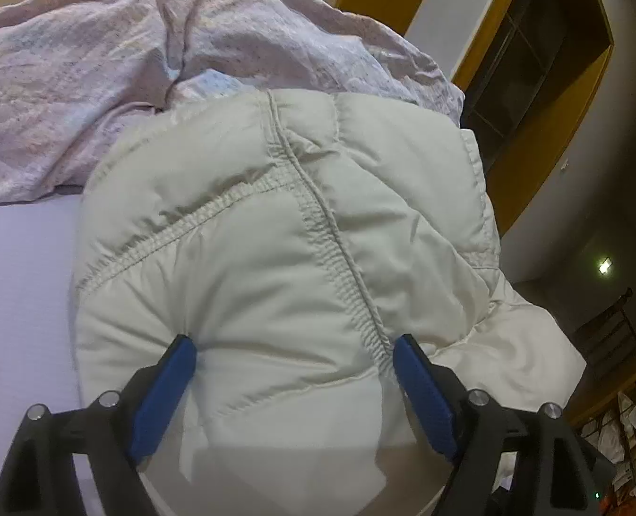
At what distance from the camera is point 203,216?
0.375ft

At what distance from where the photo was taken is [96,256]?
4.33 inches

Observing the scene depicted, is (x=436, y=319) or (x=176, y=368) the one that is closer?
(x=176, y=368)

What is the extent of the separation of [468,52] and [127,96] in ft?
2.43

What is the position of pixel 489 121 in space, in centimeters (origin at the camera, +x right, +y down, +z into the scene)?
(84.9, -66.7, 112.3)

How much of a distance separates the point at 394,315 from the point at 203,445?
0.317 ft

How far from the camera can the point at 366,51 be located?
38.0 centimetres

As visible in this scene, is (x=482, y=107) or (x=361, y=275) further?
(x=482, y=107)

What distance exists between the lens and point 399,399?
4.19 inches

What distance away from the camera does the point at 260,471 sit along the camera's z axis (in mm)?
88

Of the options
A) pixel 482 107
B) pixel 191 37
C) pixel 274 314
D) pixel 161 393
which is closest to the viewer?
pixel 161 393

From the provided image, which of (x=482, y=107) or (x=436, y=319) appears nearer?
(x=436, y=319)

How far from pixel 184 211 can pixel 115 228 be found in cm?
3.8

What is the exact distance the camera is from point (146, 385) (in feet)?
0.23

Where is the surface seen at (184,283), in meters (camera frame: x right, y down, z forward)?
(-0.054, 0.010, 0.110)

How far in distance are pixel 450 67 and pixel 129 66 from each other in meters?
0.68

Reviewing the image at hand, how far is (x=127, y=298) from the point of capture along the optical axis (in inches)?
4.21

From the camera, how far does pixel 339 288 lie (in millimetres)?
115

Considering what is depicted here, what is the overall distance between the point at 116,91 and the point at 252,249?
333 mm

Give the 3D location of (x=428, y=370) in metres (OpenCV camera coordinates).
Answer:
(0.039, 0.038, 0.090)

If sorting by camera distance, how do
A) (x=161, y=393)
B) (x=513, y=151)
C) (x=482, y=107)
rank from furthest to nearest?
1. (x=513, y=151)
2. (x=482, y=107)
3. (x=161, y=393)

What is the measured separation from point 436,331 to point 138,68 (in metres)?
0.41

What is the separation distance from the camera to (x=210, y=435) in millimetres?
95
